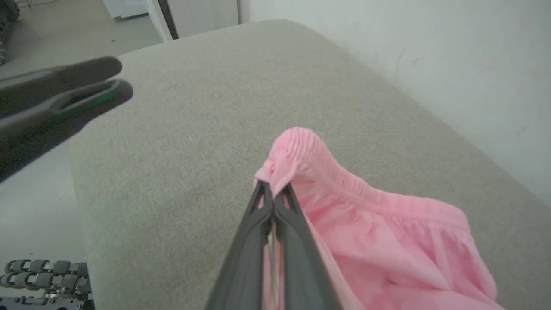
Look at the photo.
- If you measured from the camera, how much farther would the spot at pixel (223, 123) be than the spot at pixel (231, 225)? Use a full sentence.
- The depth gap between the spot at pixel (231, 225) and the farther spot at pixel (223, 123) is 3.3 inches.
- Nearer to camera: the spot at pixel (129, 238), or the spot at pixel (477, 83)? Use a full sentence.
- Out of the spot at pixel (129, 238) and the spot at pixel (477, 83), closest to the camera is the spot at pixel (129, 238).
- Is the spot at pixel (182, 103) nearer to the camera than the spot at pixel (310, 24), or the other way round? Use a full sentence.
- The nearer to the camera, of the spot at pixel (310, 24) and the spot at pixel (182, 103), is the spot at pixel (182, 103).
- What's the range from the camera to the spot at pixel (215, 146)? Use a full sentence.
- Seen from the camera, the spot at pixel (215, 146) lies at a depth of 10.4 inches.
